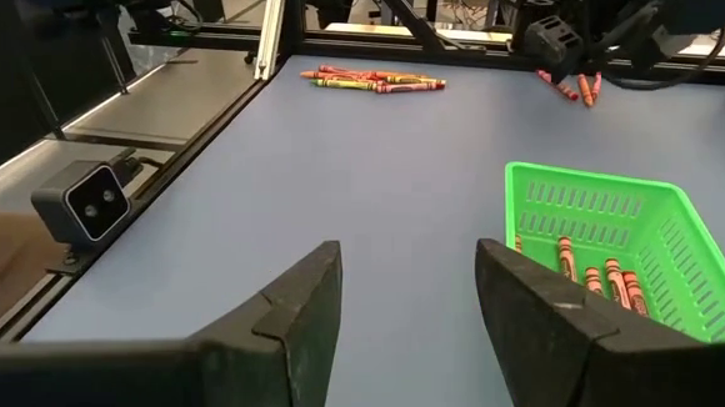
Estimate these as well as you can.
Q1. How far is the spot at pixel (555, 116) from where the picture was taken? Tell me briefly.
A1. Its depth is about 0.471 m.

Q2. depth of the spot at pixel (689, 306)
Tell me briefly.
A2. I'd say 0.226 m.

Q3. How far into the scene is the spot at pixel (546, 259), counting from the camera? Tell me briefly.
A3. The depth is 0.289 m.

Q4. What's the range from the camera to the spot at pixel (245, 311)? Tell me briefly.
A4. About 0.069 m.

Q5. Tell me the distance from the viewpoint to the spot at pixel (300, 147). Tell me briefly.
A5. I'd say 0.416 m.

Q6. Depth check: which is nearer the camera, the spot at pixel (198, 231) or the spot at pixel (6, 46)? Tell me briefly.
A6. The spot at pixel (198, 231) is closest.

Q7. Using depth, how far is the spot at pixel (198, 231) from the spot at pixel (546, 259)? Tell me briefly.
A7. Approximately 0.261 m.

